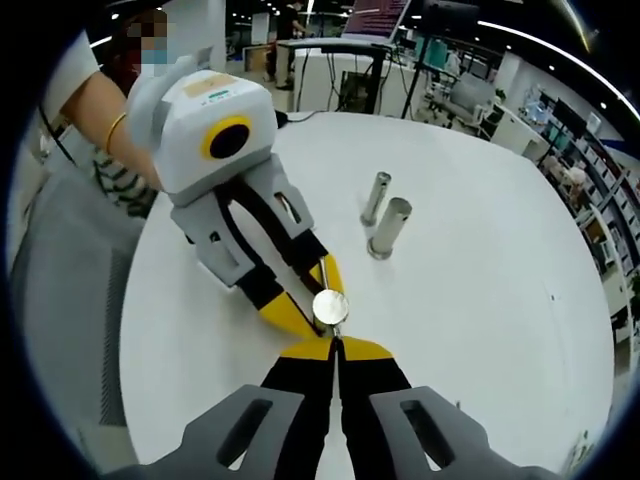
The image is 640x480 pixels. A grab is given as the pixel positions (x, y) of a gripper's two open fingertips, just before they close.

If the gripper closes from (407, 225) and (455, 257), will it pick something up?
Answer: No

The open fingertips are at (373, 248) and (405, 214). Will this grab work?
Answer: Yes

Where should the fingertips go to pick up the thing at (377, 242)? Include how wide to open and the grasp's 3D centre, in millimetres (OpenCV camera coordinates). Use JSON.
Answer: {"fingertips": [[368, 218], [409, 240]], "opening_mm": 41, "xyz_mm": [52, -14, 182]}

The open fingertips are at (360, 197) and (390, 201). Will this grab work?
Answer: Yes

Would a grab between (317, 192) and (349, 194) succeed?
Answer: No

